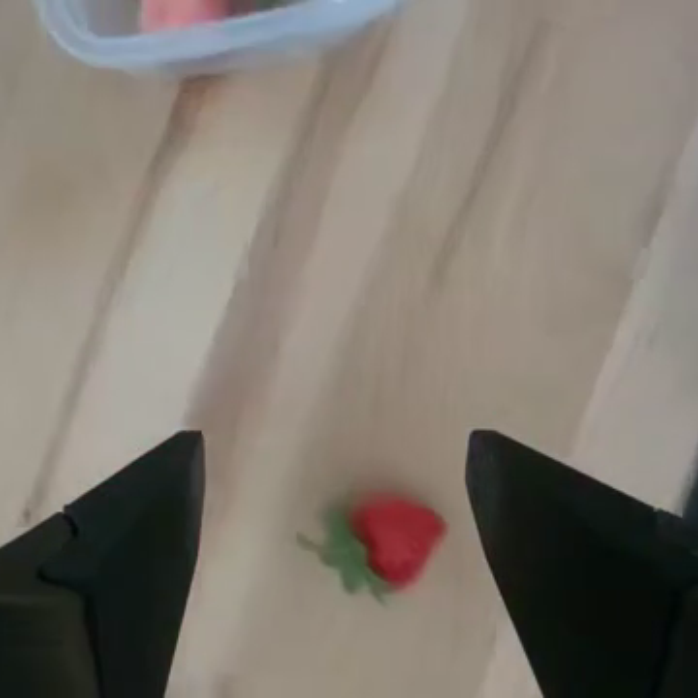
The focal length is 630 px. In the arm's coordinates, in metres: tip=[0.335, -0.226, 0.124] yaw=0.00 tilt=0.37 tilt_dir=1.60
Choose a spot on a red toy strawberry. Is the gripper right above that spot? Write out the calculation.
Red toy strawberry: at (384, 532)
Going straight down, the gripper lands at: (316, 413)
Gap right in the picture: about 0.022 m
Gap up in the picture: about -0.038 m
Picture right, in the arm's axes = (cos(yaw), sin(yaw)) = (cos(0.00), sin(0.00)) = (1.000, 0.000)
Picture up, in the arm's axes = (-sin(yaw), cos(yaw)) = (0.000, 1.000)
Move = gap right * picture right + gap up * picture up = 0.022 * (1.000, 0.000) + (-0.038) * (0.000, 1.000) = (0.022, -0.038) m
New position = tip + move = (0.335, -0.226) + (0.022, -0.038) = (0.357, -0.264) m
Length of the move = sqrt(0.022^2 + (-0.038)^2) = 0.044 m
Lined up (within 0.02 m)? 0.044 >= 0.02, so no
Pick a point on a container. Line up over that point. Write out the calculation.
Container: at (144, 49)
Going straight down, the gripper lands at: (316, 413)
Gap right in the picture: about -0.056 m
Gap up in the picture: about 0.118 m
Picture right, in the arm's axes = (cos(yaw), sin(yaw)) = (cos(0.00), sin(0.00)) = (1.000, 0.000)
Picture up, in the arm's axes = (-sin(yaw), cos(yaw)) = (0.000, 1.000)
Move = gap right * picture right + gap up * picture up = -0.056 * (1.000, 0.000) + 0.118 * (0.000, 1.000) = (-0.056, 0.118) m
New position = tip + move = (0.335, -0.226) + (-0.056, 0.118) = (0.279, -0.108) m
Length of the move = sqrt((-0.056)^2 + 0.118^2) = 0.131 m
Already lined up (within 0.02 m)? 0.131 >= 0.02, so no
